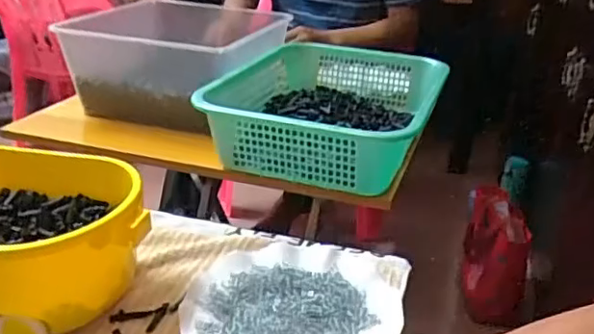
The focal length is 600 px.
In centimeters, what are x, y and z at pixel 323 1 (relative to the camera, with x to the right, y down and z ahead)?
(6.9, -41.6, 148.5)

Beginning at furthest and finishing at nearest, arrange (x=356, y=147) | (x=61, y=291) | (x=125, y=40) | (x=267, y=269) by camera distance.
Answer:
(x=125, y=40), (x=356, y=147), (x=267, y=269), (x=61, y=291)

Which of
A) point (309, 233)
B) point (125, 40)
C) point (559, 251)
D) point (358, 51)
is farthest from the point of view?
point (309, 233)

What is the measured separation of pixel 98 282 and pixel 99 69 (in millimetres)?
516

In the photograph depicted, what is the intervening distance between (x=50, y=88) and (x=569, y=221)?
1.583m

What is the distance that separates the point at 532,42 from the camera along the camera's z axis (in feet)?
5.026

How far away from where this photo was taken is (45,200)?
0.581 m

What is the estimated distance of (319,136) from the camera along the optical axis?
0.721 meters

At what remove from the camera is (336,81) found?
1.069 meters

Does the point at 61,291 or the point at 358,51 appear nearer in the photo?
the point at 61,291

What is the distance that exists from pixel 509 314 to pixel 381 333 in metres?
0.970

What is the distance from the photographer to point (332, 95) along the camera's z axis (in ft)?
3.204

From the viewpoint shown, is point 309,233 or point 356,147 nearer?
point 356,147

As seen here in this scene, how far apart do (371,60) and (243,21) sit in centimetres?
27.0

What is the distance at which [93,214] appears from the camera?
57.2 cm

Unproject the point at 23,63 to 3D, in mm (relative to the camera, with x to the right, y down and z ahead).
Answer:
(-833, -319, 1875)

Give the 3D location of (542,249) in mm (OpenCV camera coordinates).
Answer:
(536, 180, 1273)

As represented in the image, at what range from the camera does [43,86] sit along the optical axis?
1955 millimetres

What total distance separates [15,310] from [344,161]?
394 mm

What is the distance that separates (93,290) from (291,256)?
183mm

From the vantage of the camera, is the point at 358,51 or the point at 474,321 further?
the point at 474,321

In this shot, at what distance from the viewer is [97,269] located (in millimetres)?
485

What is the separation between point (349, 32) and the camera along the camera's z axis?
1.461 m
